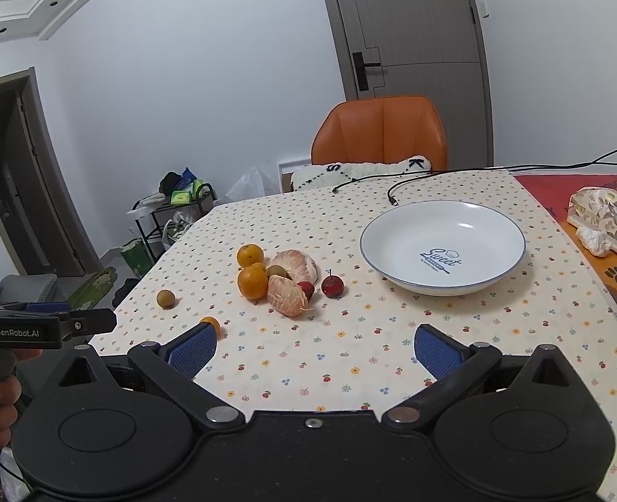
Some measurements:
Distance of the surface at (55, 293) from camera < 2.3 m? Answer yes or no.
yes
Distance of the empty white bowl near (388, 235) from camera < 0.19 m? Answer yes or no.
no
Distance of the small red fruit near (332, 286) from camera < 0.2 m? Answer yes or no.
no
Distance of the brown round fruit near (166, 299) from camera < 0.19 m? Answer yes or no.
no
